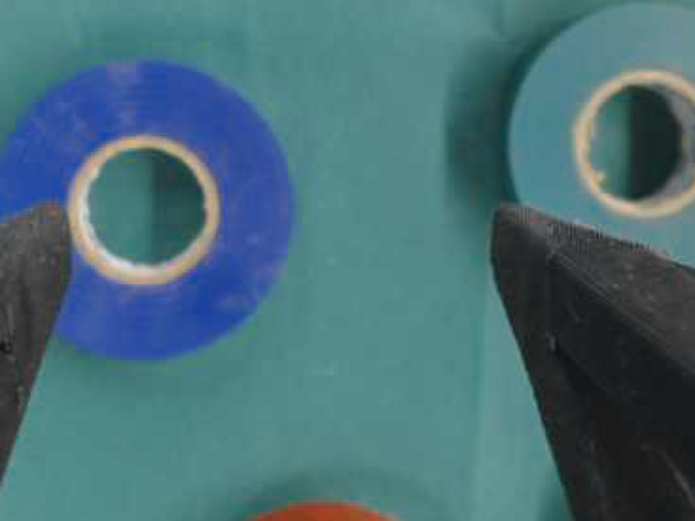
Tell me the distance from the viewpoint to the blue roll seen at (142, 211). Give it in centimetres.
31.3 centimetres from the camera.
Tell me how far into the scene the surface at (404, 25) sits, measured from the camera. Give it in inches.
12.4 inches from the camera.
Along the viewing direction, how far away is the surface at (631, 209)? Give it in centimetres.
31.1 centimetres or so.
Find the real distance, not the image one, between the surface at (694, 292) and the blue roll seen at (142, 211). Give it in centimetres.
They're about 21.0 centimetres apart.
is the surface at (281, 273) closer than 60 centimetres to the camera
Yes
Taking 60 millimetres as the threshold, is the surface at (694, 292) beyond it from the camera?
Yes
